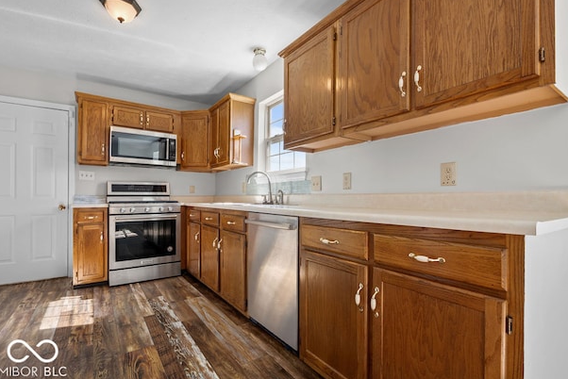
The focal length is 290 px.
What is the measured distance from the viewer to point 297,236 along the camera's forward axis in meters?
1.67

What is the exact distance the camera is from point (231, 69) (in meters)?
3.29

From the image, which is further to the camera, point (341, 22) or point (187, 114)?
point (187, 114)

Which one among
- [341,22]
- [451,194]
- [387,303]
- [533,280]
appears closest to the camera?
[533,280]

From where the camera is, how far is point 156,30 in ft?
8.19

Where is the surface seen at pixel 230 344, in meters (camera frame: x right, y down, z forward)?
(-0.34, 0.99, 1.85)

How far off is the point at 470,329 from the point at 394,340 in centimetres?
30

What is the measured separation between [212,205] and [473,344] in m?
2.26

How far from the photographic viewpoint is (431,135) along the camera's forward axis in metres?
1.61

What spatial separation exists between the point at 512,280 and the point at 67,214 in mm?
4206

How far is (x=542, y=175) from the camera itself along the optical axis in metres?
1.21

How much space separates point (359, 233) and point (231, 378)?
1.03 metres

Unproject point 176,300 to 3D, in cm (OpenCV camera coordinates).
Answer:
(-98, 101, 263)

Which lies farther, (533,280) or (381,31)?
(381,31)

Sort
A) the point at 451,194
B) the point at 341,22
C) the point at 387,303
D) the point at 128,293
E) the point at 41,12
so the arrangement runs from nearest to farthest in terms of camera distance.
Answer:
the point at 387,303 < the point at 451,194 < the point at 341,22 < the point at 41,12 < the point at 128,293

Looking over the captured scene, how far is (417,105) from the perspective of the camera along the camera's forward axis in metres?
1.39

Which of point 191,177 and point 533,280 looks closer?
point 533,280

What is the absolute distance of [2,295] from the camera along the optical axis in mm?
2796

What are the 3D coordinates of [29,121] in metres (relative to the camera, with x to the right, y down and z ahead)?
(-2.90, -0.78, 3.28)

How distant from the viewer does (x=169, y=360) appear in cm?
166

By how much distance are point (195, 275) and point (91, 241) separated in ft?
3.75

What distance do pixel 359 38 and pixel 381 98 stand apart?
0.42m

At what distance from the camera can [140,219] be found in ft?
10.6
